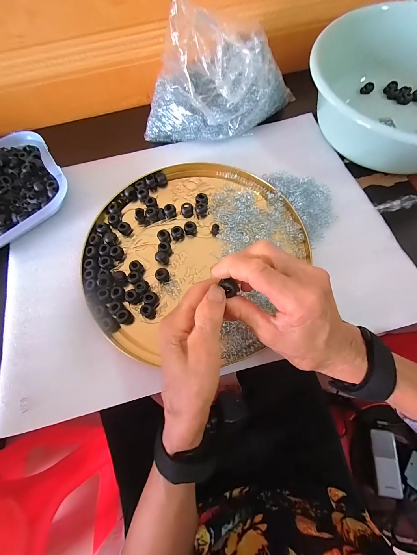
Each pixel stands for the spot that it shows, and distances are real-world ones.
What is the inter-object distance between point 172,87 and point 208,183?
14.8 centimetres

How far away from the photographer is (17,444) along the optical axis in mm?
717

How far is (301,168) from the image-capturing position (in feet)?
1.265

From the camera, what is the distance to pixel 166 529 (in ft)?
0.688

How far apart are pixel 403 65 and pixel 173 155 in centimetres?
41.1

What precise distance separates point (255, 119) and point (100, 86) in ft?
0.880

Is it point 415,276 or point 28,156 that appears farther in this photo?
point 28,156

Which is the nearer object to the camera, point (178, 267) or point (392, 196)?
point (178, 267)

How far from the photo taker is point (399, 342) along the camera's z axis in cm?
94.6

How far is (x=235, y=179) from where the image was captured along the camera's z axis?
36.2cm

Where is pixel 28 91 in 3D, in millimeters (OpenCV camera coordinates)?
(-289, -298, 379)

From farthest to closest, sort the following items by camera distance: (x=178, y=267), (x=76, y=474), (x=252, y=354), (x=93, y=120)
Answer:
(x=76, y=474)
(x=93, y=120)
(x=178, y=267)
(x=252, y=354)

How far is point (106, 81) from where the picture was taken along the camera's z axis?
397 mm

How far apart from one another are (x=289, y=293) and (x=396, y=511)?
0.653 meters

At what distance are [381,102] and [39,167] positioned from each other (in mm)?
573

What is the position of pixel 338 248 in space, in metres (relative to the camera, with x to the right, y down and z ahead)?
(0.174, -0.038, 0.316)

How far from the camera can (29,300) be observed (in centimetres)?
30.4

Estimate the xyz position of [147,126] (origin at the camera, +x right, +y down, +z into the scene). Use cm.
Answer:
(-9.9, -24.9, 38.7)

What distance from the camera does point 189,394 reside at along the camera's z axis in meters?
0.181

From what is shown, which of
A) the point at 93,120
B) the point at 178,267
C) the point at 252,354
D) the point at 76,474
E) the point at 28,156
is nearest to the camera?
the point at 252,354

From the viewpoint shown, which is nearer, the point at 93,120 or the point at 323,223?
the point at 323,223

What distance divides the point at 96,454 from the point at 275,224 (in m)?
0.742

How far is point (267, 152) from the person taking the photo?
406mm
